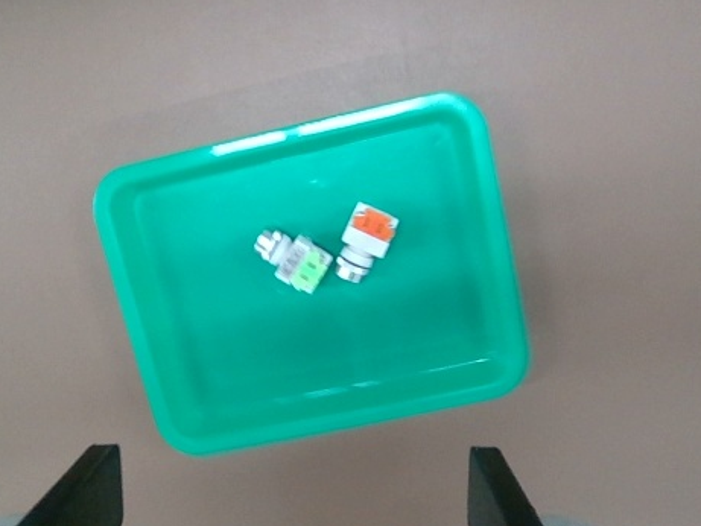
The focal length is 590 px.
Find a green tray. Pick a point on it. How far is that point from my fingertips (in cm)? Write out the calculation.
Where the fingertips would meet: pixel (297, 460), depth ≈ 16.4 cm
Green tray: pixel (250, 361), depth ≈ 54.2 cm
Ahead = object depth - fingertip depth = 54.2 - 16.4 = 37.8 cm
Right of the fingertips ≈ -6.7 cm
Down from the fingertips ≈ 5.1 cm
Straight-line distance = √(ahead² + right² + down²) = √(37.8² + (-6.7)² + 5.1²) = 38.7 cm
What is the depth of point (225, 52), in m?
0.499
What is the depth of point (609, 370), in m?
0.532
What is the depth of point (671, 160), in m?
0.500
